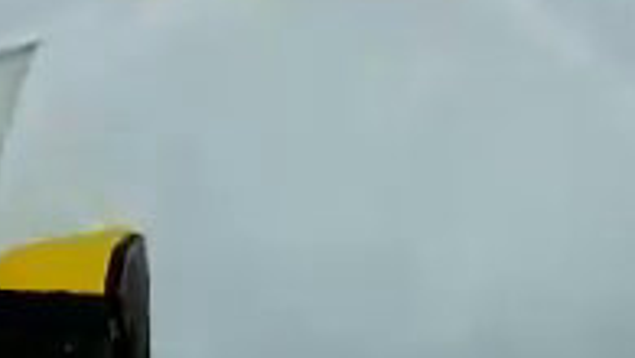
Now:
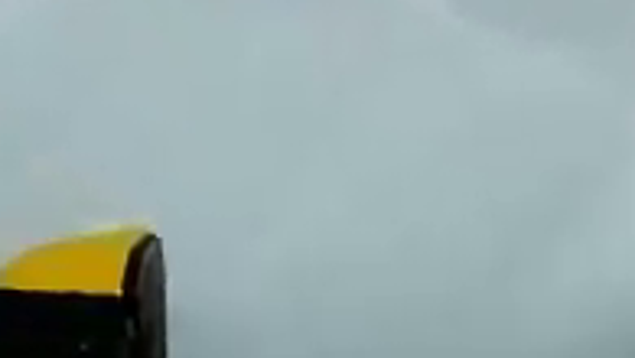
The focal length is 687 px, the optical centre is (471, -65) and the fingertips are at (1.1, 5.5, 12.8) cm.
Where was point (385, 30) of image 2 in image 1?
[508, 75]
